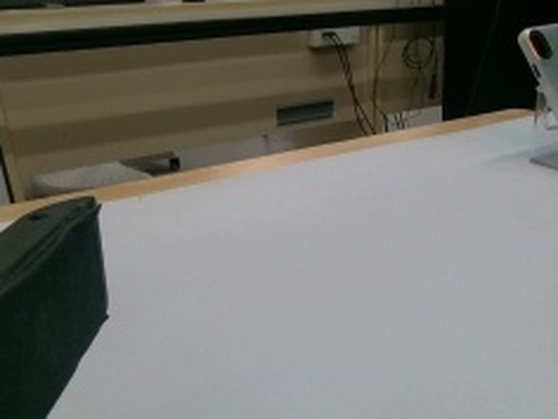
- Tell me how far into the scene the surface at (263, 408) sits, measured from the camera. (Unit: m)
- 0.229 m
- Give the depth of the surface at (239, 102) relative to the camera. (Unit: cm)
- 159.7 cm
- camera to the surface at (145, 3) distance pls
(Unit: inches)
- 56.4 in
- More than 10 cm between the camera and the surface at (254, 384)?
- yes
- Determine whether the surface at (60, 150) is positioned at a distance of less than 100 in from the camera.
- yes
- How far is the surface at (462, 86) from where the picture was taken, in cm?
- 156.5 cm
